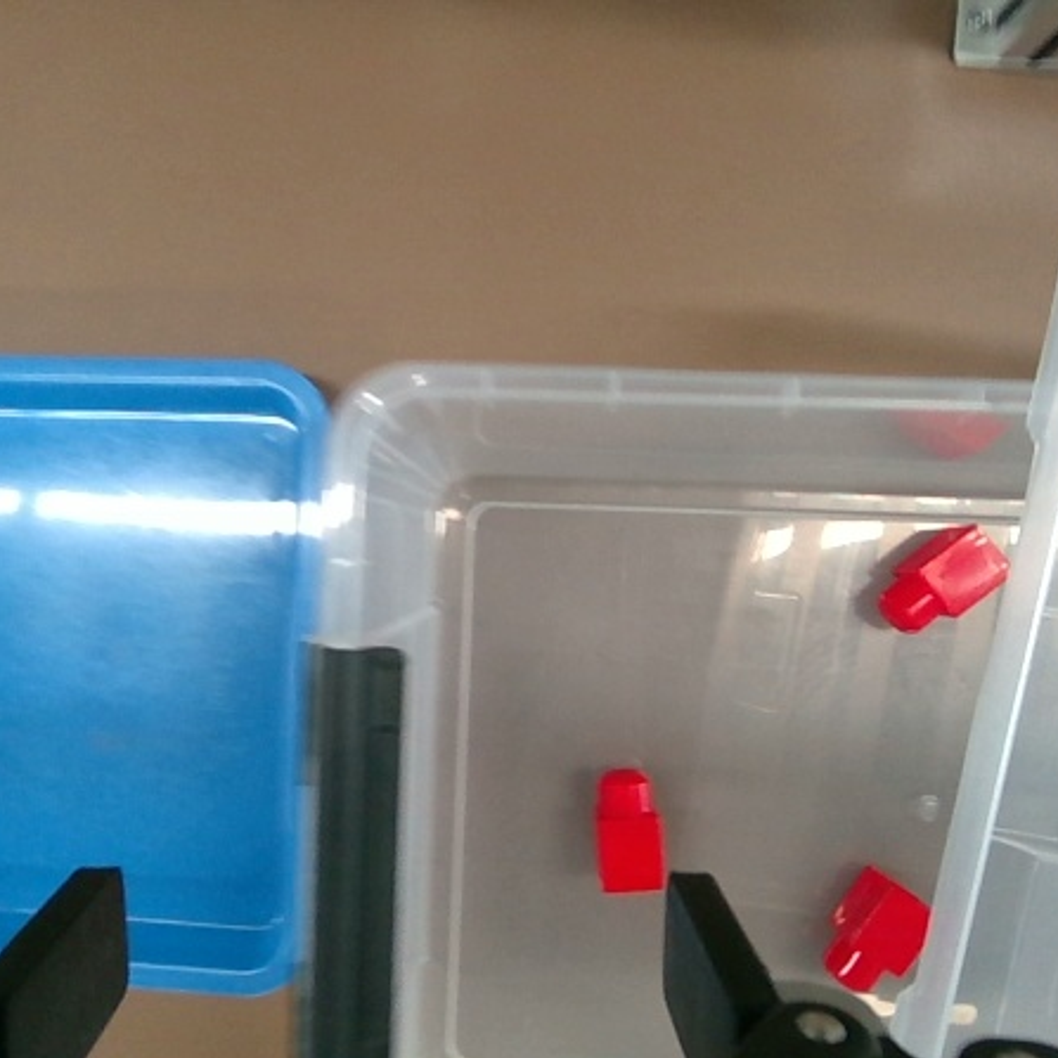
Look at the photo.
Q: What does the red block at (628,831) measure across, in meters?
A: Best guess: 0.034 m.
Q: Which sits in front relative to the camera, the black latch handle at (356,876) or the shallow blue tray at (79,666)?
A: Looks like the black latch handle.
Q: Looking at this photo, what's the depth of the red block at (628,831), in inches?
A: I'd estimate 17.9 in.
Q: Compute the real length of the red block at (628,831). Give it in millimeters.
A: Best guess, 60 mm.
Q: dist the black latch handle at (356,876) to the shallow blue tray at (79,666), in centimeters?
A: It comes to 25.9 cm.
